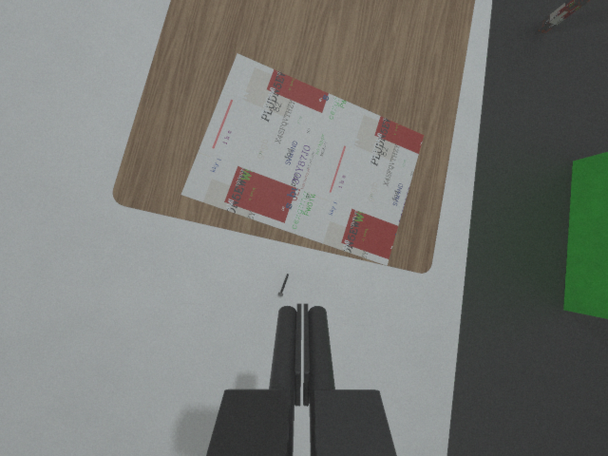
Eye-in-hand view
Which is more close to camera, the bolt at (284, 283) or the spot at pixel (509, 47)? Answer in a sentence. The bolt at (284, 283) is closer.
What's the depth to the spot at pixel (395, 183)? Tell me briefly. Around 392 millimeters.
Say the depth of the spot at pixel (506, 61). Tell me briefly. 1279 millimeters.
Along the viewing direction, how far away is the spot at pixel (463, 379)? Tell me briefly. 1120 millimeters, roughly.
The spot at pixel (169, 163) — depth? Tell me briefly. 337 millimeters or so.
